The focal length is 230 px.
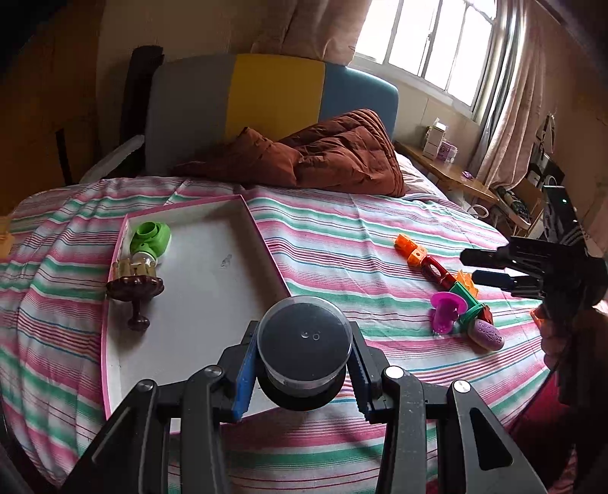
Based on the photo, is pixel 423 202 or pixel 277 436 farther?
pixel 423 202

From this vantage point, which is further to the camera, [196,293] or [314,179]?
[314,179]

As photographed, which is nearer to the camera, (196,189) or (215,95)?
(196,189)

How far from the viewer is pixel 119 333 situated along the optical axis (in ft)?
0.589

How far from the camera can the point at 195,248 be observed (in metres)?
0.285

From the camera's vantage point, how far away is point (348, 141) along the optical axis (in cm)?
54.6

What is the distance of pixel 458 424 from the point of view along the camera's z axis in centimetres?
4.4

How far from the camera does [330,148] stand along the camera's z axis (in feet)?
1.718

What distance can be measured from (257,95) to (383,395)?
1.007 m

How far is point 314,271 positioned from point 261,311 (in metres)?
0.095

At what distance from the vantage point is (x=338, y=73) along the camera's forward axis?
737mm

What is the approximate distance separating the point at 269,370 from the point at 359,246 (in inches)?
12.13

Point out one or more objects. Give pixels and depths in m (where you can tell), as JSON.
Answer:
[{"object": "clear plastic lid", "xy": [304, 342]}, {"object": "green plastic toy", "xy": [151, 238], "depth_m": 0.235}]

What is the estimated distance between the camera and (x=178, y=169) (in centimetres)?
44.6

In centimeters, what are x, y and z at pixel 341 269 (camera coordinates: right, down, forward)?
(5.2, 0.5, 31.5)

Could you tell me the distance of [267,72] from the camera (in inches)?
27.12

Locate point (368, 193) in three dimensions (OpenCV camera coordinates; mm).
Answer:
(153, -167, 510)

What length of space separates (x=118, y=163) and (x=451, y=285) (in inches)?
40.19
